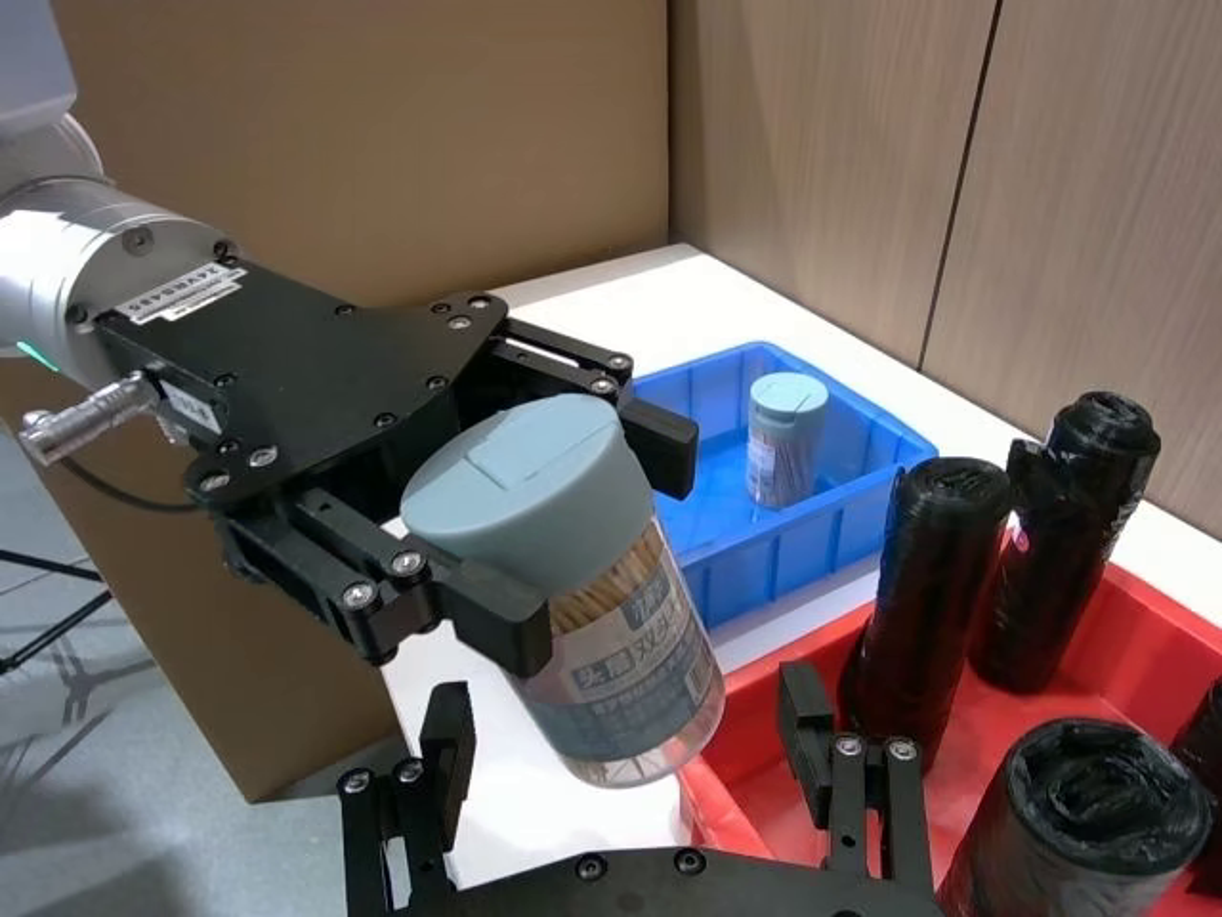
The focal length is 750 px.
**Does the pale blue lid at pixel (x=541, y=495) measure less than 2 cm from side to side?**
no

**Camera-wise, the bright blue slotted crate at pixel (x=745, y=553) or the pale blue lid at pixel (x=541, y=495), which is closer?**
the pale blue lid

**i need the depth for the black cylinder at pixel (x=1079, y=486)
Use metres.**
0.316 m

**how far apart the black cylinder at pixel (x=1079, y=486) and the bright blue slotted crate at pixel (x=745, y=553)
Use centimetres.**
16.1 cm

